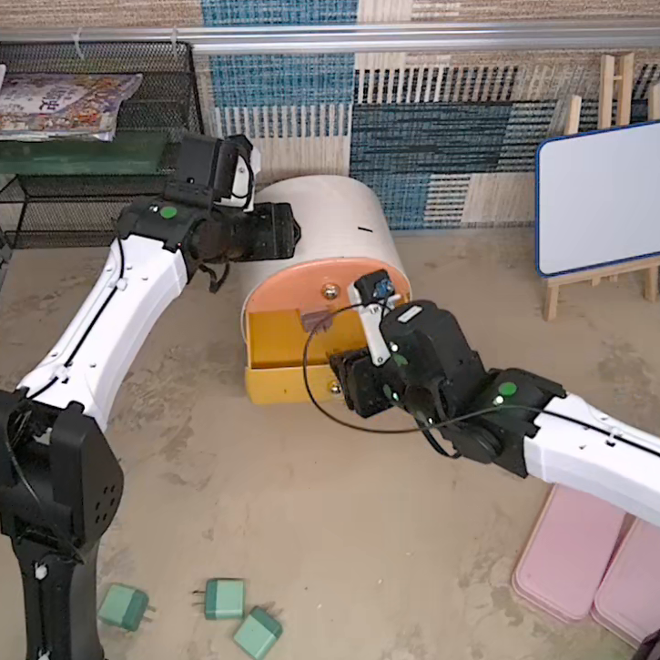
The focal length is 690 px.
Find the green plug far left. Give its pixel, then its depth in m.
(126, 607), 0.820 m
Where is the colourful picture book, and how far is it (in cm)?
(66, 106), 85.6 cm
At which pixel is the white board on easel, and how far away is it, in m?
(619, 197), 1.017 m
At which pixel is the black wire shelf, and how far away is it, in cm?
(41, 193), 117.9 cm
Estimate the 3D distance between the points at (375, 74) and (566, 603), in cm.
75.9
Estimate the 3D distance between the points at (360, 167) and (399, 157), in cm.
6.5
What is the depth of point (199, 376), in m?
1.055
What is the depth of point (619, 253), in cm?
108.4
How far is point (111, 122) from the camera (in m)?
0.840
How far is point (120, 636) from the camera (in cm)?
82.1
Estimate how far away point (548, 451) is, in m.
0.547
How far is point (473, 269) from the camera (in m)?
1.192
